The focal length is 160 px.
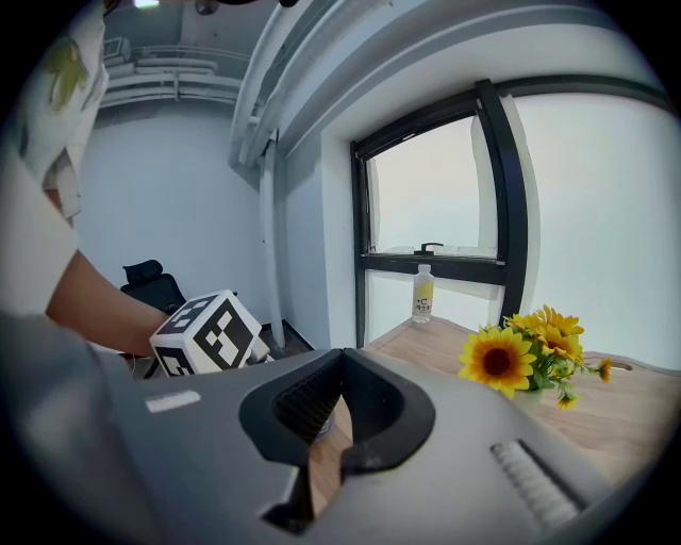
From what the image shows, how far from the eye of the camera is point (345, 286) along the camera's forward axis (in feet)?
3.628

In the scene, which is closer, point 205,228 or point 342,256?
point 342,256

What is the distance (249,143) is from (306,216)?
102.1 cm

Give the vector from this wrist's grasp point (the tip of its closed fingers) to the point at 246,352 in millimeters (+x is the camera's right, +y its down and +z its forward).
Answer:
(-85, 25, 22)

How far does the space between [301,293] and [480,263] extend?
1.274 meters

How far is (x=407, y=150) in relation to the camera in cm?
78.5

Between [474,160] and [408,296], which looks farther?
[408,296]

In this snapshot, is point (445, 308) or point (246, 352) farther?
point (445, 308)

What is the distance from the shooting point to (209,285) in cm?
141.5

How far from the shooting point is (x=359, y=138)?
95.9 centimetres

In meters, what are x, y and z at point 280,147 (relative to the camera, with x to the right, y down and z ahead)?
(-0.599, -1.174, 1.258)

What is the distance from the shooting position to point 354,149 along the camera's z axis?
99.1 cm

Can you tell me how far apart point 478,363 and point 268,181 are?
164.0 cm

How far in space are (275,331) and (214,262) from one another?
3.202ft

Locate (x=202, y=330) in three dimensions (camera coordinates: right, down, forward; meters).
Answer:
(-0.103, 0.044, 0.092)

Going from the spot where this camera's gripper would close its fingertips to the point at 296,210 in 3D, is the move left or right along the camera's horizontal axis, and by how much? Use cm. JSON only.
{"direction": "left", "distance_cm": 38.4}

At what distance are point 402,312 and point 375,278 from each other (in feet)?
1.000

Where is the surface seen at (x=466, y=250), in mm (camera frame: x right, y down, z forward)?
(602, -95, 669)

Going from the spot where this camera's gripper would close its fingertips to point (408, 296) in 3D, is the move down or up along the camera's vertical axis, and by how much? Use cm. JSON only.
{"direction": "down", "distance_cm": 10.9}

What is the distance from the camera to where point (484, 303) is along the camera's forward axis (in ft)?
1.968

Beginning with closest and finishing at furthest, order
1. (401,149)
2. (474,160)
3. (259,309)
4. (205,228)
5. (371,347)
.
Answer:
1. (371,347)
2. (474,160)
3. (401,149)
4. (205,228)
5. (259,309)

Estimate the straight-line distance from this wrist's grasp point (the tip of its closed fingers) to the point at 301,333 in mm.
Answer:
1626

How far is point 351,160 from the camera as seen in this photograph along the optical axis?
1.021 metres

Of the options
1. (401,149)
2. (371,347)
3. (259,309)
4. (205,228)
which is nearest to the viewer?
(371,347)

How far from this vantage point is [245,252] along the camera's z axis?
163.1 centimetres

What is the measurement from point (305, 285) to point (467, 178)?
4.128 ft

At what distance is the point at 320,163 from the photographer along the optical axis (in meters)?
0.898
